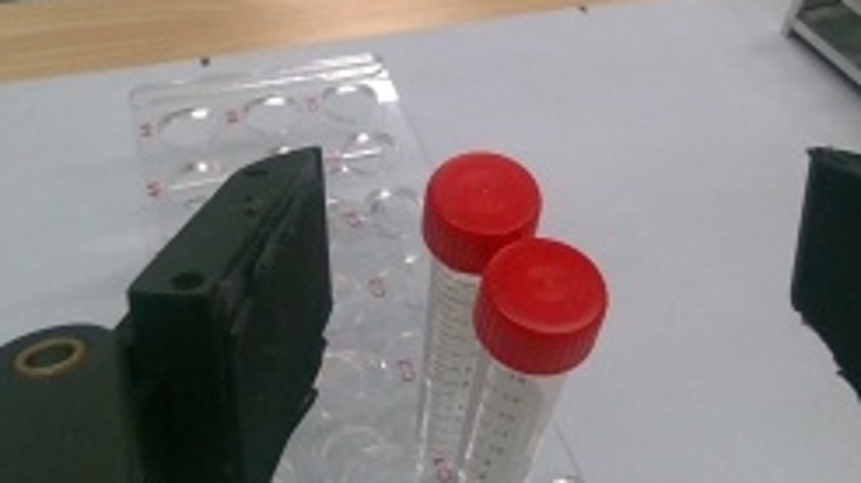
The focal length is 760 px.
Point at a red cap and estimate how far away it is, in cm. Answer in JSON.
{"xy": [540, 302], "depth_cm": 12.1}
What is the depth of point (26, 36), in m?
0.385
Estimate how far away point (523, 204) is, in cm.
13.4
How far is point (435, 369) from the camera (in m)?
0.165
